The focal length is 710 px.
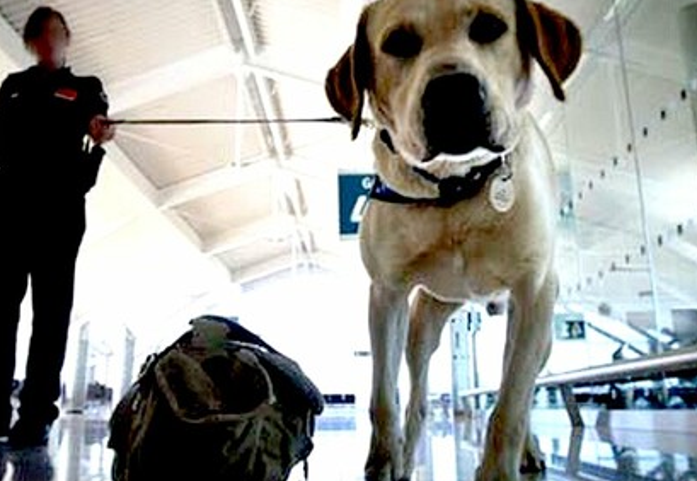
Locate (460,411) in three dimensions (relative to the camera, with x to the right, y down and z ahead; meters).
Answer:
(1.49, 2.27, 9.41)

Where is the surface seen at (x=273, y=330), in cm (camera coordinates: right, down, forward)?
(-289, 344, 2707)

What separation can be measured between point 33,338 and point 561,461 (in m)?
2.08

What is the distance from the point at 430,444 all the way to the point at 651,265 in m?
2.10

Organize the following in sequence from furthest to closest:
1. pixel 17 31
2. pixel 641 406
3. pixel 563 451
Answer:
pixel 17 31
pixel 641 406
pixel 563 451

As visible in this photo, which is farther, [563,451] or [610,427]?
[610,427]

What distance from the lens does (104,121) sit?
3.02m

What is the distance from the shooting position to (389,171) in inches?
63.4

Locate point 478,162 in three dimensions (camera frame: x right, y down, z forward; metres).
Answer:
(0.27, -0.16, 1.49)

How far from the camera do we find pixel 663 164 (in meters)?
4.36

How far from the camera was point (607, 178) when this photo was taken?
5.33 metres

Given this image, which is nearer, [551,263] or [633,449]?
[551,263]

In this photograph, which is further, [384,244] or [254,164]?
[254,164]

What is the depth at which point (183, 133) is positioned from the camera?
13.4m

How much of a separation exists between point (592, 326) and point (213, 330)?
4.62m

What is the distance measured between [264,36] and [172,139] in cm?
348

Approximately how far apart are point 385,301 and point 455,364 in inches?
344

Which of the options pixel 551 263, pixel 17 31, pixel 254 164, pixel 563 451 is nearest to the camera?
pixel 551 263

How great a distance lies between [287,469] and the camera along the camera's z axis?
1461 mm

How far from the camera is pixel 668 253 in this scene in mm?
4386

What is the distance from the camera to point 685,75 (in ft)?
13.4

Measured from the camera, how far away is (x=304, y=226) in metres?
21.6

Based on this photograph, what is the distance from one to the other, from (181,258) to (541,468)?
1828 cm
